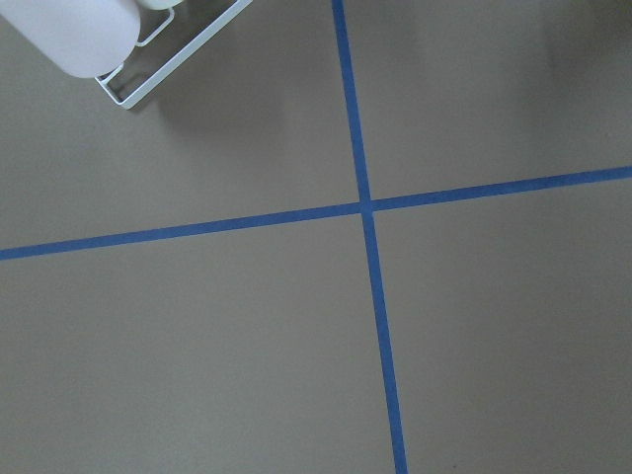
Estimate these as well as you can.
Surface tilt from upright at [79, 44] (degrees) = 28 degrees
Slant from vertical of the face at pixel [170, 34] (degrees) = 90 degrees
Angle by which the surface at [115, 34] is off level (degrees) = 64 degrees
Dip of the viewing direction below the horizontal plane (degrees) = 84 degrees
